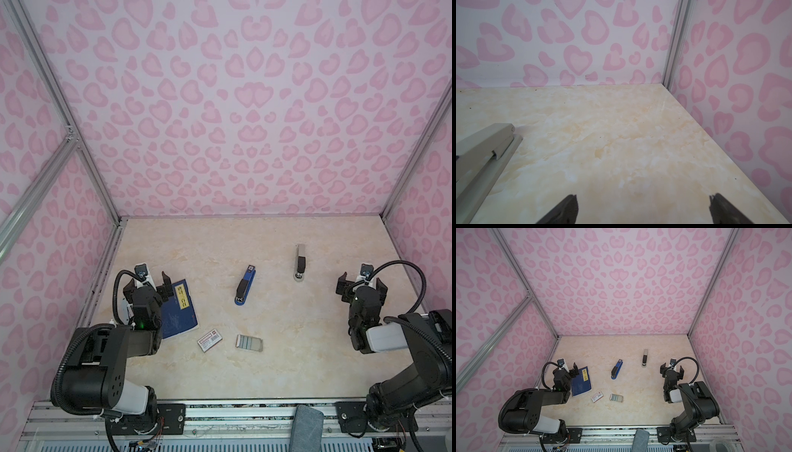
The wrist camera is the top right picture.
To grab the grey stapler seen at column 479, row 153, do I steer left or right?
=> left
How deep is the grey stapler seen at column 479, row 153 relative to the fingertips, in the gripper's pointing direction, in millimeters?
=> 73 mm
